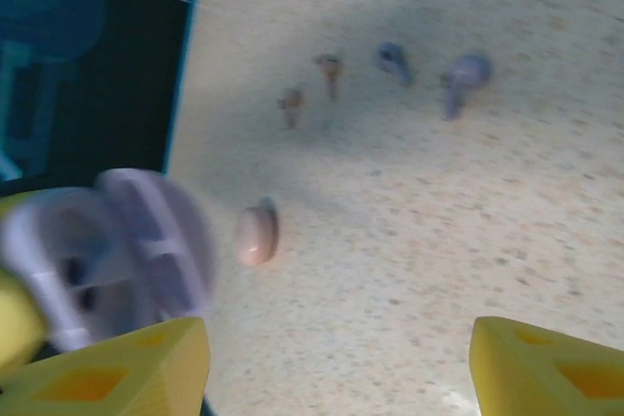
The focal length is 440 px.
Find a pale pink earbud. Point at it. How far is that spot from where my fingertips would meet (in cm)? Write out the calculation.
Where the fingertips would meet: at (338, 338), depth ≈ 9.3 cm
Pale pink earbud: at (257, 234), depth ≈ 35.4 cm
Ahead = object depth - fingertip depth = 35.4 - 9.3 = 26.1 cm
Right of the fingertips ≈ -6.1 cm
Down from the fingertips ≈ 1.4 cm
Straight-line distance = √(ahead² + right² + down²) = √(26.1² + (-6.1)² + 1.4²) = 26.8 cm
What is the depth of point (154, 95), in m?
0.755
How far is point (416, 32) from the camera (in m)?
0.251
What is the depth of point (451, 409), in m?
0.196
